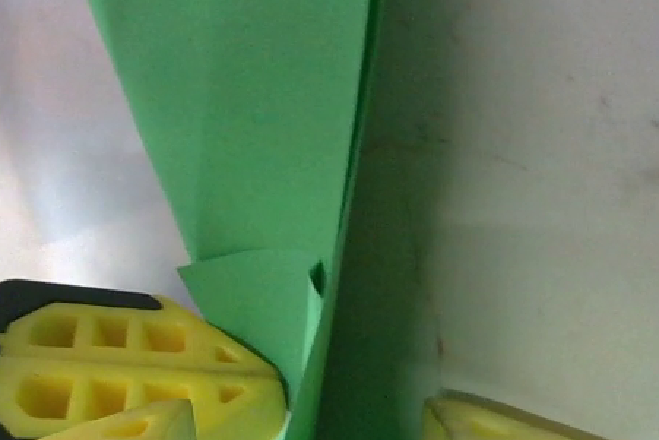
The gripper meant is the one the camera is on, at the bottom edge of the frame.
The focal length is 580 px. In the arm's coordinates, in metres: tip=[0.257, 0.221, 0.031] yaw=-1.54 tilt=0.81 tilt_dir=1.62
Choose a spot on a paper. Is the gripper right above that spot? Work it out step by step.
Paper: pixel (259, 149)
Where the gripper would land: (388, 368)
Offset right in the picture ≈ -0.034 m
Offset up in the picture ≈ 0.035 m
Picture right, in the arm's axes = (cos(yaw), sin(yaw)) = (cos(-1.54), sin(-1.54)) = (0.031, -1.000)
Picture up, in the arm's axes = (-sin(yaw), cos(yaw)) = (1.000, 0.031)
Move = offset right * picture right + offset up * picture up = -0.034 * (0.031, -1.000) + 0.035 * (1.000, 0.031) = (0.034, 0.035) m
Goal = tip + move = (0.257, 0.221) + (0.034, 0.035) = (0.291, 0.256) m
Distance to move = sqrt(0.034^2 + 0.035^2) = 0.049 m
Lined up (within 0.02 m)? 0.049 >= 0.02, so no
